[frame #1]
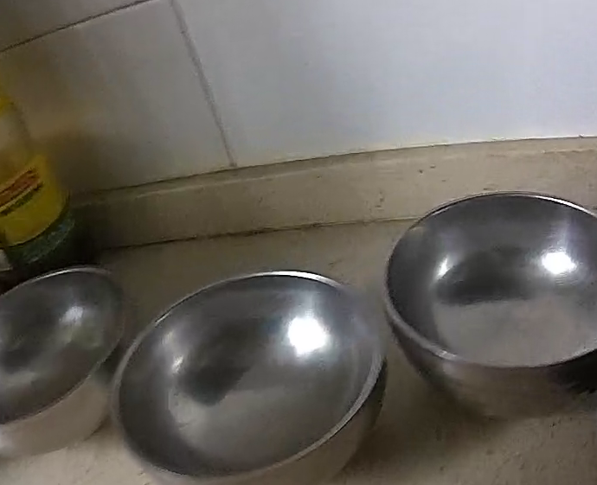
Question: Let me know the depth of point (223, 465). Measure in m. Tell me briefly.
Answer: The distance between the lens and point (223, 465) is 0.245 m.

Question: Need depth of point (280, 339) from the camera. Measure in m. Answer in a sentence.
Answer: From the look of it, point (280, 339) is 0.280 m from the camera.

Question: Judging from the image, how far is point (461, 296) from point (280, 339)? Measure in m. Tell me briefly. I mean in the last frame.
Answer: Between point (461, 296) and point (280, 339), the distance is 0.082 m.

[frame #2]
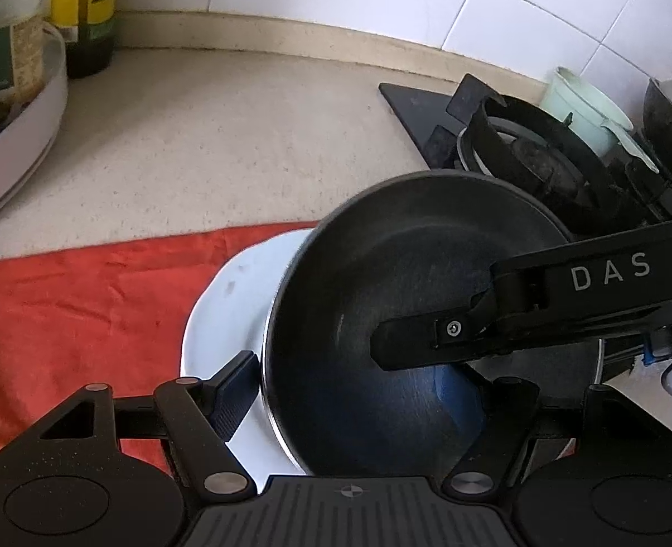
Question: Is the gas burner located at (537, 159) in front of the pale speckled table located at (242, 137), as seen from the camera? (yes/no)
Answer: No.

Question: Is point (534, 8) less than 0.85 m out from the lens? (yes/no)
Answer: Yes.

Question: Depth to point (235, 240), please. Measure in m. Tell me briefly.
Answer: The camera is separated from point (235, 240) by 0.264 m.

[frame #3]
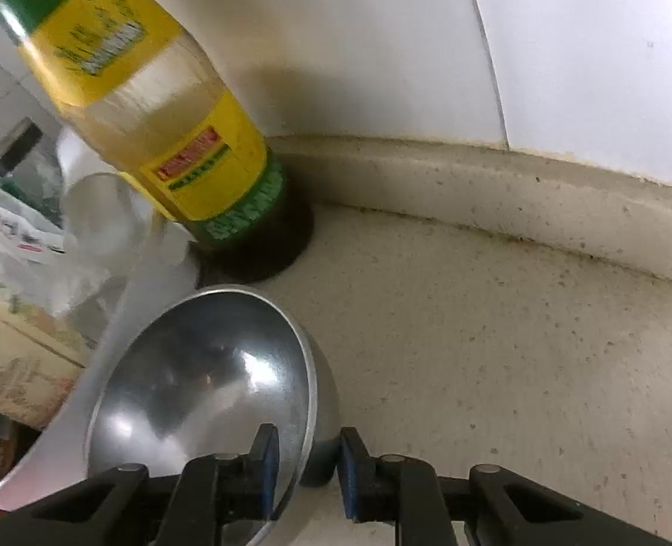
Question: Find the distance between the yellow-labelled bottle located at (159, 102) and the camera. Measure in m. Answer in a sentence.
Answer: The depth at the yellow-labelled bottle located at (159, 102) is 0.161 m.

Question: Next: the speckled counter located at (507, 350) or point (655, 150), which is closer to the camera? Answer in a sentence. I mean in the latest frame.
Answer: Looking at the speckled counter located at (507, 350) and point (655, 150), the camera sits closer to point (655, 150).

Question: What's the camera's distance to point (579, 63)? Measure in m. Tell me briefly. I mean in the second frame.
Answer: The depth of point (579, 63) is 0.580 m.

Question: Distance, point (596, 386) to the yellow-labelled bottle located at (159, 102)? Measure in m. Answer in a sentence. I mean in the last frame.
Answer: In the real scene, point (596, 386) and the yellow-labelled bottle located at (159, 102) are separated by 0.206 m, point to point.

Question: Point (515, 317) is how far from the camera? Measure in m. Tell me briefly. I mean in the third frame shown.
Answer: The camera sees point (515, 317) at a depth of 0.177 m.

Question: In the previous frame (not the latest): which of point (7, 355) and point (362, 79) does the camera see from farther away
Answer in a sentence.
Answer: Of point (7, 355) and point (362, 79), the more remote from the camera is point (362, 79).

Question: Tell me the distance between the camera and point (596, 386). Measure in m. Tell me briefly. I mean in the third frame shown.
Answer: Along the camera's viewing axis, point (596, 386) is 0.146 m out.

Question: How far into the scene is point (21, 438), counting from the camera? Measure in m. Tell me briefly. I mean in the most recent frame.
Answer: Along the camera's viewing axis, point (21, 438) is 0.189 m out.

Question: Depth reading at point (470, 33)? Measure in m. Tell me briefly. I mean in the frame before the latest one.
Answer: The range from the camera to point (470, 33) is 0.498 m.

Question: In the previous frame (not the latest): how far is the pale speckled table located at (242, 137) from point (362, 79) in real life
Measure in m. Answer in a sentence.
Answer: The distance of point (362, 79) from the pale speckled table located at (242, 137) is about 0.204 m.

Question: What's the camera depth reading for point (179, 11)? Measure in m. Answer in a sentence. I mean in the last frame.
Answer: From where the picture was taken, point (179, 11) is about 0.193 m away.

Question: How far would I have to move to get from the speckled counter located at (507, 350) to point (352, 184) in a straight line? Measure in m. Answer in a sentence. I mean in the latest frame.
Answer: The distance of the speckled counter located at (507, 350) from point (352, 184) is about 0.120 m.

